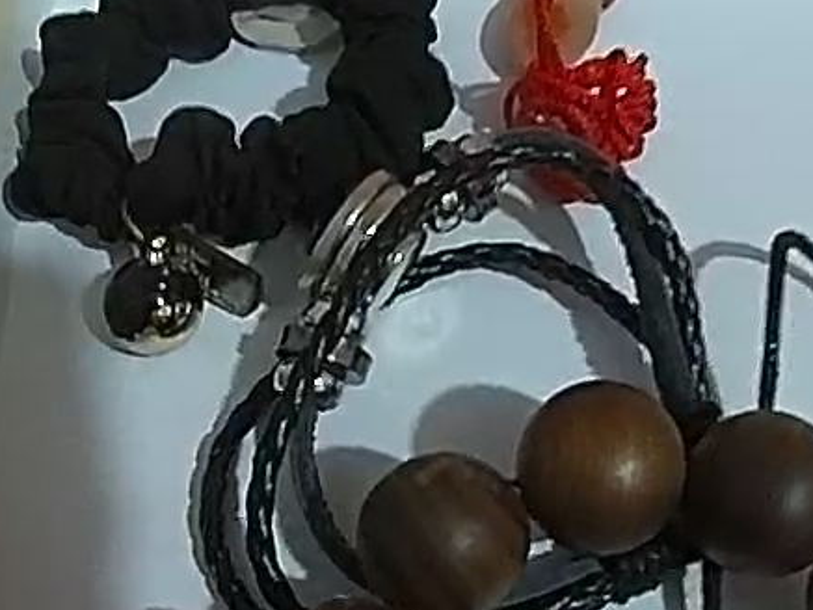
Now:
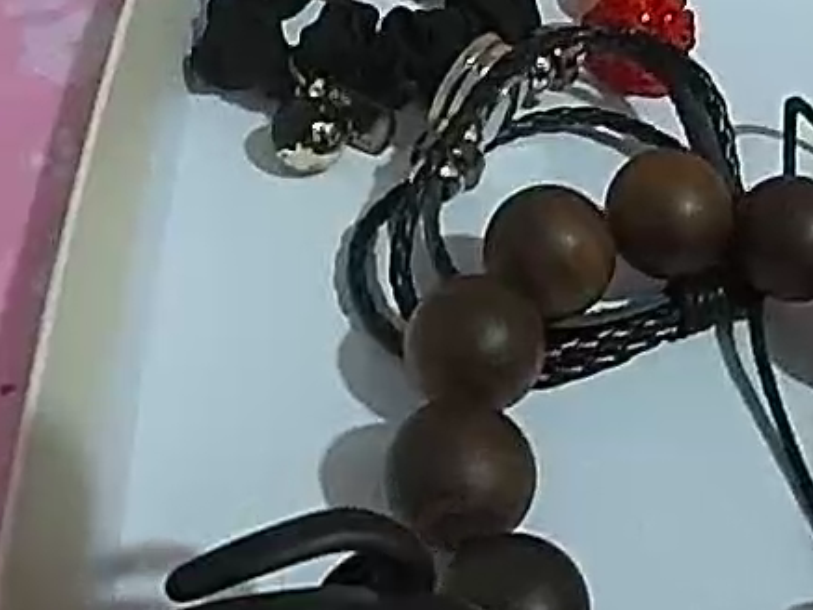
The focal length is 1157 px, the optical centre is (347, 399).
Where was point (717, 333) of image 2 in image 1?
[660, 590]
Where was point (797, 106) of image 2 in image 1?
[787, 240]
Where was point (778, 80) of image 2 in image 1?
[765, 183]
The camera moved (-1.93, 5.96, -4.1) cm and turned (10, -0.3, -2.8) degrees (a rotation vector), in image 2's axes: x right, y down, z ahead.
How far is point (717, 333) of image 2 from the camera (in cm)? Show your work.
Match in image 1: (660, 590)
Lens distortion: too large to triangulate
Estimated depth ~ 17.4 cm
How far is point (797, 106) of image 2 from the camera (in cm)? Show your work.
Match in image 1: (787, 240)
Lens distortion: too large to triangulate
Estimated depth ~ 20.0 cm
